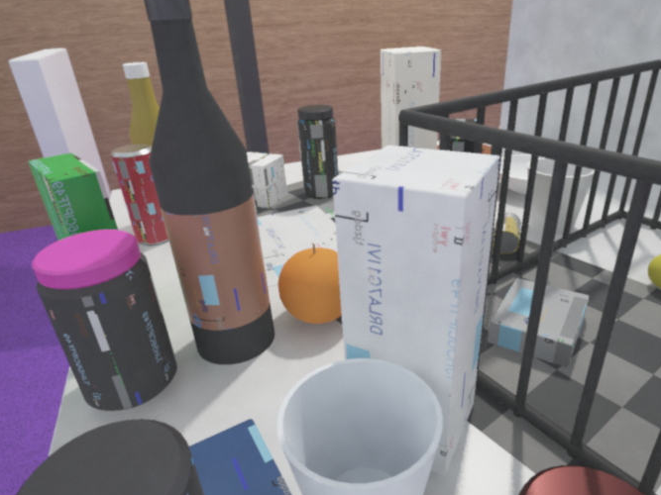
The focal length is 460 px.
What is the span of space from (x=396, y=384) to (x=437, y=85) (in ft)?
1.653

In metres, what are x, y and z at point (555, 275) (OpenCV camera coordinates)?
(0.262, 0.033, 0.521)

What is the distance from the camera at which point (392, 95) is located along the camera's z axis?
26.10 inches

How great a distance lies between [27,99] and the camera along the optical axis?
1344 millimetres

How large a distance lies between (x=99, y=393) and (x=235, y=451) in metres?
0.122

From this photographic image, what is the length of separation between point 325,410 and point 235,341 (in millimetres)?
149

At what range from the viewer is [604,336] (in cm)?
26.3

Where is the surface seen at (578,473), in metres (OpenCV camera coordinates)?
(0.147, 0.135, 0.264)

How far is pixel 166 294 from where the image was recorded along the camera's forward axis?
54.6 centimetres

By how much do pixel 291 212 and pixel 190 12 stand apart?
0.428m

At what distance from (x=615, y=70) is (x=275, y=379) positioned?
48.8 centimetres

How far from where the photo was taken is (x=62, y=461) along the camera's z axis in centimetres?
21.4

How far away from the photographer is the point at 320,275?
0.433m

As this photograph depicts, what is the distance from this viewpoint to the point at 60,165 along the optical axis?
42.8 cm

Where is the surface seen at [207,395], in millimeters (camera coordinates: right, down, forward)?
(-104, 126, 395)

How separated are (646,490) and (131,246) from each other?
15.11 inches

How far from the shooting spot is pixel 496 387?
359mm

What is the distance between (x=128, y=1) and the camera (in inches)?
93.68
